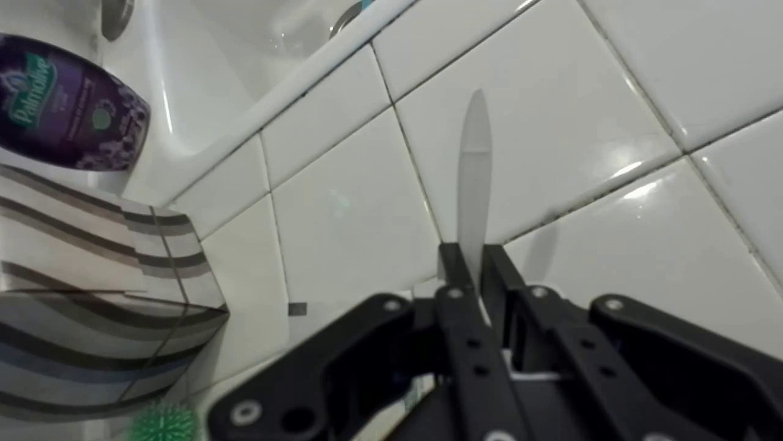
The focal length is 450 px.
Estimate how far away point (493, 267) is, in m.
0.152
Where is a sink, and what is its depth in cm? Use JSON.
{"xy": [202, 79], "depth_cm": 54.2}
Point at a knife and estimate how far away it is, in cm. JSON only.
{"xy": [474, 178], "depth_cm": 16.4}
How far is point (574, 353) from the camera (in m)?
0.094
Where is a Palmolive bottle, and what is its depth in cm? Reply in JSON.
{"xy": [70, 101], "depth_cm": 40.4}
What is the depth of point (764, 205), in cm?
16.7
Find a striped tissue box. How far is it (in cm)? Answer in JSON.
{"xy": [91, 318], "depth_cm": 25.3}
